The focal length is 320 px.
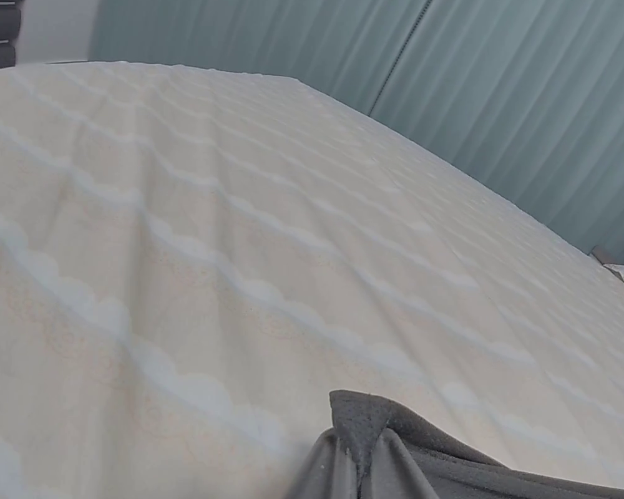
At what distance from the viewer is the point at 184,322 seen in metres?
0.16

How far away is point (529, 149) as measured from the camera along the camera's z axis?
1216mm

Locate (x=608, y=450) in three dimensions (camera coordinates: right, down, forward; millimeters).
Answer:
(254, 176, 178)

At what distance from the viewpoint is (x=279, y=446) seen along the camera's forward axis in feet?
0.41

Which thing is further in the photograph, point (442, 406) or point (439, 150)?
point (439, 150)

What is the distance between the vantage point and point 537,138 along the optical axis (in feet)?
3.88

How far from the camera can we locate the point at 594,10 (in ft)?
2.83

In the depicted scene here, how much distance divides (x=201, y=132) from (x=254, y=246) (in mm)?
207

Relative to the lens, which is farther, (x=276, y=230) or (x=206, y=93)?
(x=206, y=93)

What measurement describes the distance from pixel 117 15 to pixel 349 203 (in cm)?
209.9

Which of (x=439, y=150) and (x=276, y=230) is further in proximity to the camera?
(x=439, y=150)

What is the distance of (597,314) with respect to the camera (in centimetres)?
46.4

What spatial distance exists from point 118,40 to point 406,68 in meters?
1.64

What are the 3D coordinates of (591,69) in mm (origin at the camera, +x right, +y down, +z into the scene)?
(1175, -812, 977)

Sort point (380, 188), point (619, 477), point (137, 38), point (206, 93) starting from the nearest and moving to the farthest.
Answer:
point (619, 477) → point (380, 188) → point (206, 93) → point (137, 38)

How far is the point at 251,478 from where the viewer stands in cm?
11.0

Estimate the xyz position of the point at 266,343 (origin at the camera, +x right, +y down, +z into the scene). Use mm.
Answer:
(-25, 49, 168)

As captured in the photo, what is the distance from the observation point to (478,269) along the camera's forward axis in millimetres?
365

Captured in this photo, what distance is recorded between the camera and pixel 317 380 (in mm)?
161

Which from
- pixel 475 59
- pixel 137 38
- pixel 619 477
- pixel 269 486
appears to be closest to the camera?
pixel 269 486

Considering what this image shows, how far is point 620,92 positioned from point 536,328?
4.977ft

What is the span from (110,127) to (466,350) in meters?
0.38

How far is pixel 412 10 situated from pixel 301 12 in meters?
0.48
